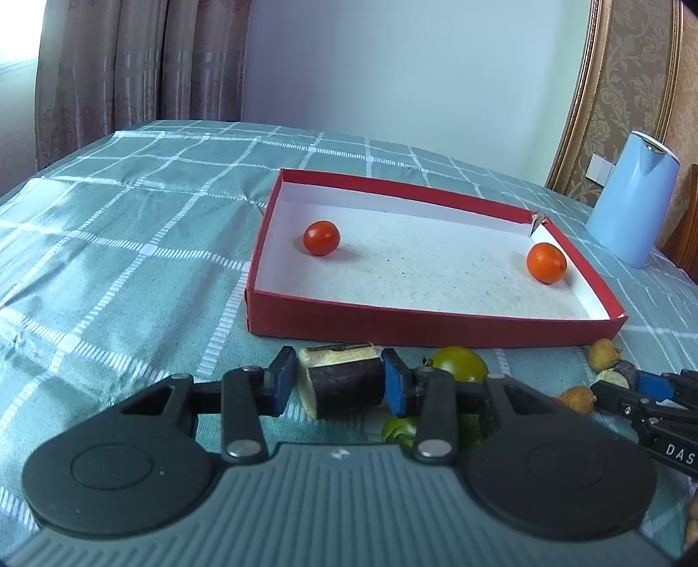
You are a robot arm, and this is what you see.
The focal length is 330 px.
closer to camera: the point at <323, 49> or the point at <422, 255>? The point at <422, 255>
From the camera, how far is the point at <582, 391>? 6.0 inches
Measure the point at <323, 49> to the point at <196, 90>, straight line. 19.7 inches
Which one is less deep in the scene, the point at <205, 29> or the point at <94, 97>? The point at <94, 97>
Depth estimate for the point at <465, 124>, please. 39.8 inches
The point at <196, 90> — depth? 38.8 inches
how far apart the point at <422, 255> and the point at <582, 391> 7.0 inches
